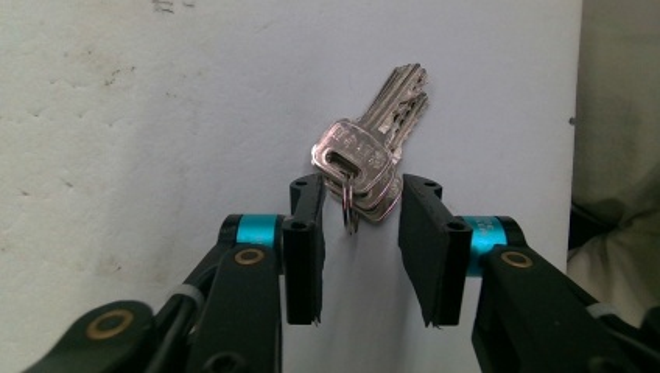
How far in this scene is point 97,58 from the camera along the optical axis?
0.123 m

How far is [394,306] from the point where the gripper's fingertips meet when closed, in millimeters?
37

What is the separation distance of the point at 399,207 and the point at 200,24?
10.2 cm

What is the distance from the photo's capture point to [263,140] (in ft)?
0.403

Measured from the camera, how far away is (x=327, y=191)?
0.398 feet

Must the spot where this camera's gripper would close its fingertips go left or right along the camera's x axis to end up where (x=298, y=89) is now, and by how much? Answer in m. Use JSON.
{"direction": "left", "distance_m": 0.022}

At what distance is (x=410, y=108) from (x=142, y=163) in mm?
99

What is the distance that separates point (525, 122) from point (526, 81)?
0.017 metres

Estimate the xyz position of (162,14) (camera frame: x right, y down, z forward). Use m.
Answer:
(-0.063, -0.065, 0.127)

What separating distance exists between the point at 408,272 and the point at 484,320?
0.024 meters

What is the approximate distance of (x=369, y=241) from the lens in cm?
12.0

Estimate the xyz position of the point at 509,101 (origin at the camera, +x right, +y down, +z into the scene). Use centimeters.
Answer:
(7.0, -3.3, 13.1)

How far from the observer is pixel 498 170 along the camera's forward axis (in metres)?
0.127

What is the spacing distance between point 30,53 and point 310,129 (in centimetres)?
10.5

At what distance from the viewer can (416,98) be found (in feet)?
0.412

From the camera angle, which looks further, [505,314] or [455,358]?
[455,358]

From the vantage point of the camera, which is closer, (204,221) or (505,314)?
(505,314)

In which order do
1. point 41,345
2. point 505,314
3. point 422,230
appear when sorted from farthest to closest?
point 41,345, point 422,230, point 505,314

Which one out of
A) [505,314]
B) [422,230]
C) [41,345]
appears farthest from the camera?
[41,345]

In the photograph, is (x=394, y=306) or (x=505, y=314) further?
(x=394, y=306)

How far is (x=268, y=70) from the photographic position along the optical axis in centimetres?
12.6

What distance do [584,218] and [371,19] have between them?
13.63 inches

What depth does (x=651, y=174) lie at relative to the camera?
29.0 cm

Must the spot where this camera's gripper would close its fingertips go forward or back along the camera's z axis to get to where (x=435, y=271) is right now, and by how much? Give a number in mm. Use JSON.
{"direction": "back", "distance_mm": 39}

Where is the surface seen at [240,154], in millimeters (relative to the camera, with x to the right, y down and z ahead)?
(-32, -12, 122)

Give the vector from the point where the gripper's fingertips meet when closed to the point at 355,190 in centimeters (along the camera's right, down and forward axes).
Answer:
(-0.1, -0.6, 0.2)

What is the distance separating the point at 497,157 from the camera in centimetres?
12.8
